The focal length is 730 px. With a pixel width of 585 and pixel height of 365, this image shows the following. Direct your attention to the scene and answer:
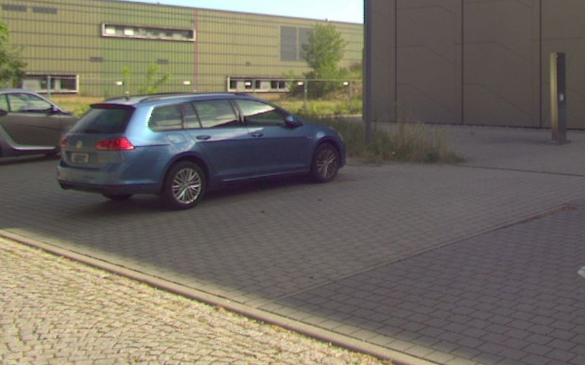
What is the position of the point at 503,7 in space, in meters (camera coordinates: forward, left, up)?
(20.35, -6.16, 4.91)

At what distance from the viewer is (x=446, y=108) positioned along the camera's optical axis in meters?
22.3

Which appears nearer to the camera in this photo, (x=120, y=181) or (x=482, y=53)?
(x=120, y=181)

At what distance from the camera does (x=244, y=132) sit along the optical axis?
10456mm

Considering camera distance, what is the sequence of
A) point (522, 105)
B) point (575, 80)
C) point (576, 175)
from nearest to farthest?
1. point (576, 175)
2. point (575, 80)
3. point (522, 105)

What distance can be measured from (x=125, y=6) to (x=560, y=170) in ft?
234

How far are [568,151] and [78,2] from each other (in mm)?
67438

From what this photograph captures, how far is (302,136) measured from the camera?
37.0ft

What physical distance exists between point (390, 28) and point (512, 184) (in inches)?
555

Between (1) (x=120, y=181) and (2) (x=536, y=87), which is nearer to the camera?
(1) (x=120, y=181)

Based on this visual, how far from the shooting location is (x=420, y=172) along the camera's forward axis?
493 inches

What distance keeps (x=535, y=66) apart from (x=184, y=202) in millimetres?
13263

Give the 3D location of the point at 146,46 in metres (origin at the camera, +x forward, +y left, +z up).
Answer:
(79.50, 15.30, 14.15)

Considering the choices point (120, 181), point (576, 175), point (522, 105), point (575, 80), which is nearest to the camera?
point (120, 181)

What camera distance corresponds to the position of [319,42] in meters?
74.5

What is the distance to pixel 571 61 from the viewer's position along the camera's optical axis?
18.7m

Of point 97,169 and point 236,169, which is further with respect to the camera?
point 236,169

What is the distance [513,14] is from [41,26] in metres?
61.1

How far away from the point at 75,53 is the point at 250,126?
224 feet

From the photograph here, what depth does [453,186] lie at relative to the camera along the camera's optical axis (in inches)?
421

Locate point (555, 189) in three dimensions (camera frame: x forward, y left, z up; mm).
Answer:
(10033, -3720, -129)

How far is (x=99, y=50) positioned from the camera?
76335 mm

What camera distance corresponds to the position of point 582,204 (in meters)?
8.82
